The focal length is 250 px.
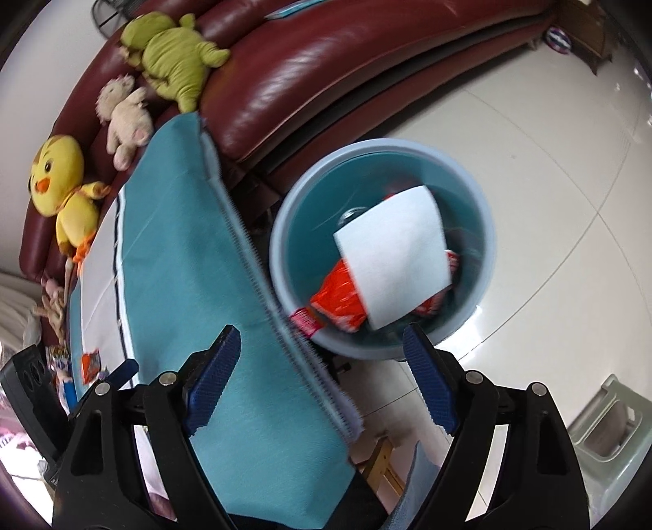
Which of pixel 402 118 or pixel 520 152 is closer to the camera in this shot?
pixel 520 152

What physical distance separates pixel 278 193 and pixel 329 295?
0.482 m

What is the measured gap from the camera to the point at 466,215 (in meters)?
0.242

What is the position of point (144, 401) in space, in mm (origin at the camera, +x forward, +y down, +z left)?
(55, 43, 55)

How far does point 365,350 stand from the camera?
0.214m

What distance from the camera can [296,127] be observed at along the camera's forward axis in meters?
0.499

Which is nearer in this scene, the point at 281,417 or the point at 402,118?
the point at 281,417

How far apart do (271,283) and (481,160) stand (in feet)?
2.332

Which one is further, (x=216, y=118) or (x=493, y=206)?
(x=493, y=206)

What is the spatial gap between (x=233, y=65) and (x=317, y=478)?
2.759 feet

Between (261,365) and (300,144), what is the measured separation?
0.529 m

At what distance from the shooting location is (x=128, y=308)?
0.303 meters

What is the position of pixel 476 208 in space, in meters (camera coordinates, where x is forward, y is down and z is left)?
(0.207, -0.053, -0.149)

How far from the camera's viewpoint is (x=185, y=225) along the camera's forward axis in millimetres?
256

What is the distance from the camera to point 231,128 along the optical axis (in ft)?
1.484

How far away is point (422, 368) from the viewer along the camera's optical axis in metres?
0.087

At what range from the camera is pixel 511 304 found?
0.498m

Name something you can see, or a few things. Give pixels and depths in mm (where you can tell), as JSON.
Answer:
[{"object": "orange-red wrapper", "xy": [338, 297], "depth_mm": 275}, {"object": "yellow duck", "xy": [62, 183]}, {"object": "pale plastic stool", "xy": [606, 428]}, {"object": "cream animal", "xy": [126, 118]}, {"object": "white paper sheet", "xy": [390, 261], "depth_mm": 276}, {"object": "round blue bin", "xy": [281, 261], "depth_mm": 275}]
